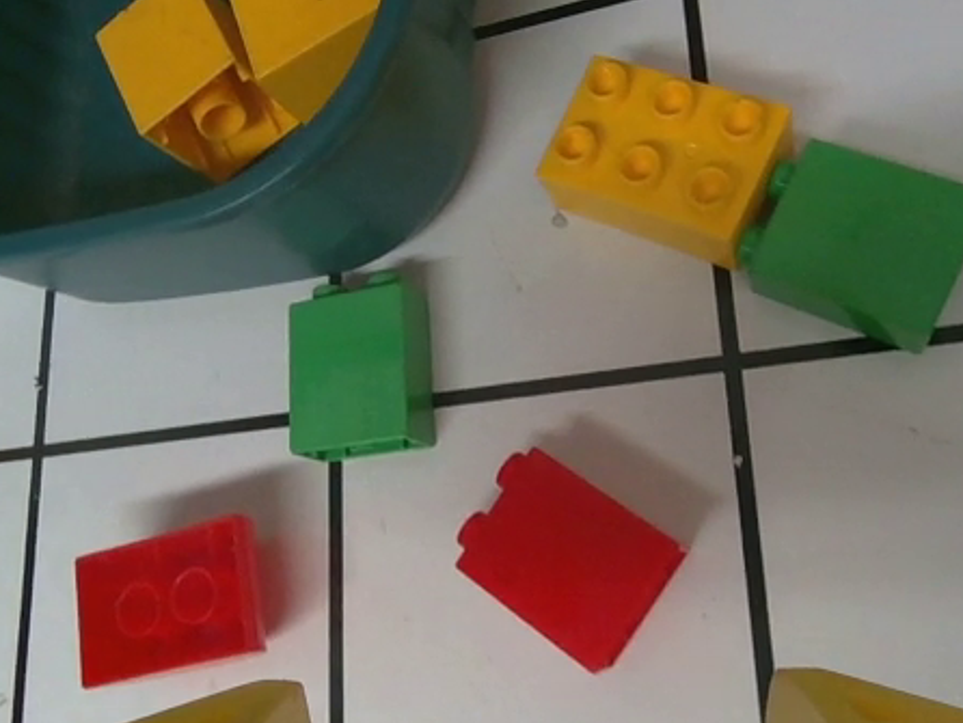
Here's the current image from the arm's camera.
<question>If the arm is centered on the flat red brick @ (171,598) and needs to be centered on the orange six-stud brick @ (670,156), does it move right or left in the camera view?</question>
<answer>right</answer>
<question>A tray lid slides in from the camera's right side. Which is hidden last: the orange six-stud brick @ (670,156) or the green brick @ (361,372)?</question>
<answer>the green brick</answer>
<question>Suppose a caption reads 'the green brick @ (361,372) appears on the right side of the tilted red brick @ (571,553)'. Is the caption in error?</question>
<answer>yes</answer>
<question>If the photo were rotated 90 degrees counterclockwise, would the flat red brick @ (171,598) appear above or below the tilted red brick @ (571,553)?</question>
<answer>below</answer>
